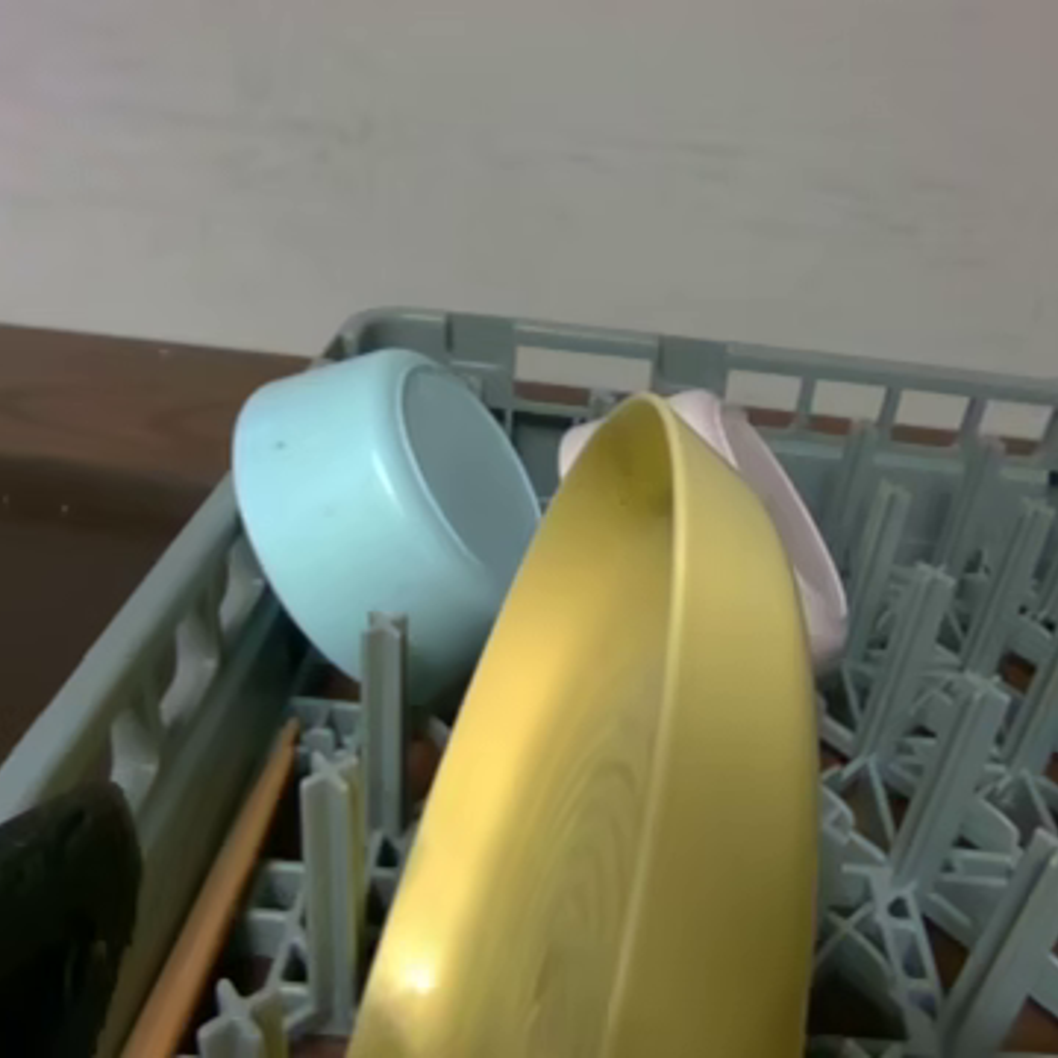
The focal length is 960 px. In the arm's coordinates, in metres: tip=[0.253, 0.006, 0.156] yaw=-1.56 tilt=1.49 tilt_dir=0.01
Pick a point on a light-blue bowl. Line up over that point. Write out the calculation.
Light-blue bowl: at (380, 480)
Where the gripper would land: (594, 874)
Error right in the picture ≈ -0.060 m
Error up in the picture ≈ 0.175 m
Picture right, in the arm's axes = (cos(yaw), sin(yaw)) = (cos(-1.56), sin(-1.56)) = (0.011, -1.000)
Picture up, in the arm's axes = (-sin(yaw), cos(yaw)) = (1.000, 0.011)
Move = error right * picture right + error up * picture up = -0.060 * (0.011, -1.000) + 0.175 * (1.000, 0.011) = (0.174, 0.062) m
Target = tip + move = (0.253, 0.006) + (0.174, 0.062) = (0.427, 0.068) m
Distance to move = sqrt(0.174^2 + 0.062^2) = 0.185 m
Already lined up (within 0.02 m)? 0.185 >= 0.02, so no
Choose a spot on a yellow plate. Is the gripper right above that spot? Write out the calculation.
Yellow plate: at (562, 780)
Where the gripper would land: (594, 874)
Error right in the picture ≈ -0.004 m
Error up in the picture ≈ 0.084 m
Picture right, in the arm's axes = (cos(yaw), sin(yaw)) = (cos(-1.56), sin(-1.56)) = (0.011, -1.000)
Picture up, in the arm's axes = (-sin(yaw), cos(yaw)) = (1.000, 0.011)
Move = error right * picture right + error up * picture up = -0.004 * (0.011, -1.000) + 0.084 * (1.000, 0.011) = (0.084, 0.005) m
Target = tip + move = (0.253, 0.006) + (0.084, 0.005) = (0.337, 0.011) m
Distance to move = sqrt(0.084^2 + 0.005^2) = 0.084 m
Lined up (within 0.02 m)? 0.084 >= 0.02, so no
